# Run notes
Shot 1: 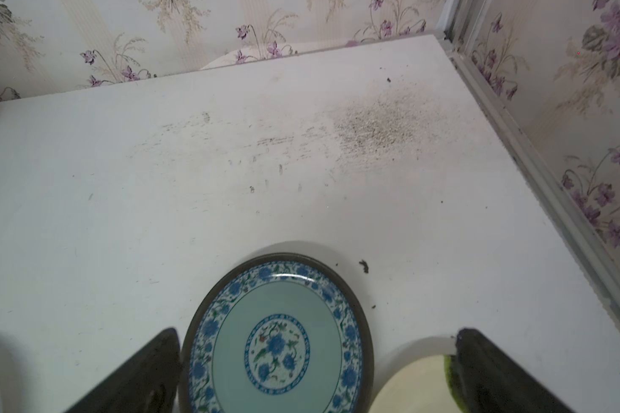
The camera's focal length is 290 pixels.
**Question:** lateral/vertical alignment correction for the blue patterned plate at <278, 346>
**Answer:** Correction is 3.0 cm left and 13.5 cm down.

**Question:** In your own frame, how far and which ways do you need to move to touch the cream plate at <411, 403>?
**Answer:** The fingertips need to go 7.4 cm right, 15.1 cm down and 5.9 cm forward.

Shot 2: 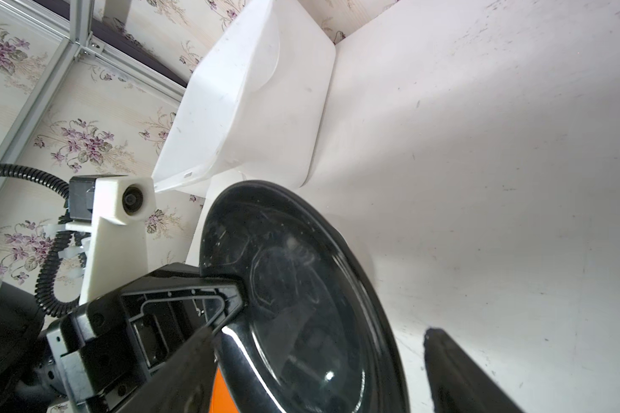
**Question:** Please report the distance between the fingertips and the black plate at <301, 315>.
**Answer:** Something like 6.4 cm.

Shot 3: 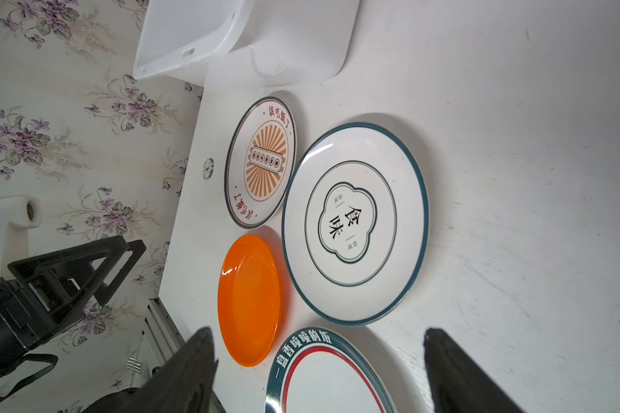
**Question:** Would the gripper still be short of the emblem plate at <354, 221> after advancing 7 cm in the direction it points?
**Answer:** Yes.

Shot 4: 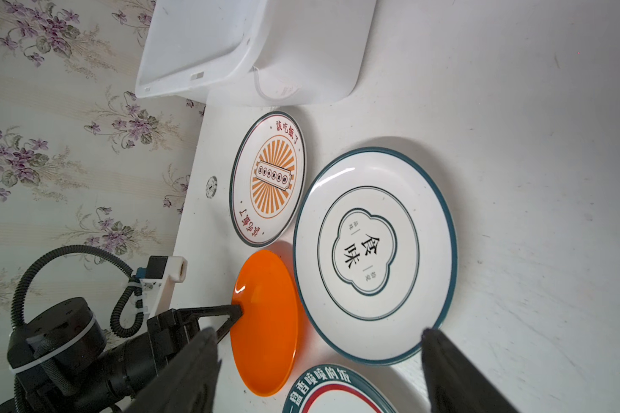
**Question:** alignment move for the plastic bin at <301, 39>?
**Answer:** Move the gripper 1.0 cm left and 7.9 cm up.

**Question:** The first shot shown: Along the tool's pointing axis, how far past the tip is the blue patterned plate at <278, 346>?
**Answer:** 9.2 cm.

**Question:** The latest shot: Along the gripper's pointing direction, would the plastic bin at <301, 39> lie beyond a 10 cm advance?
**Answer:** Yes.

